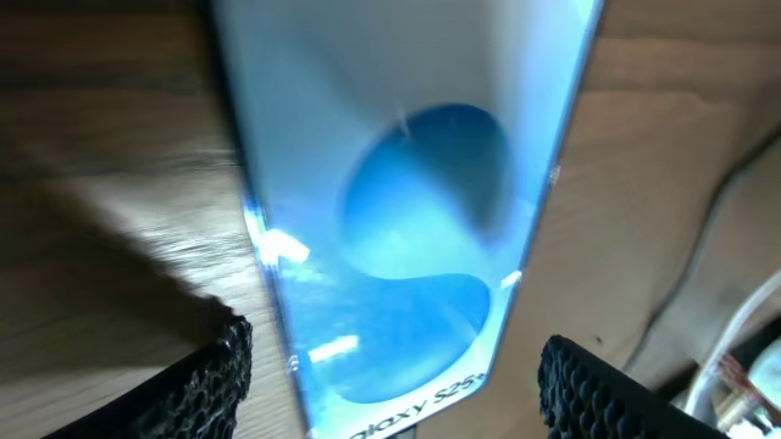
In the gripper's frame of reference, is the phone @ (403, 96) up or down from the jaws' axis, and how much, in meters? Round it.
up: 0.06 meters
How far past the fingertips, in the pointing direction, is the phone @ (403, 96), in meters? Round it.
0.01 meters
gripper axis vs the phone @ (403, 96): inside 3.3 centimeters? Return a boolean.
false
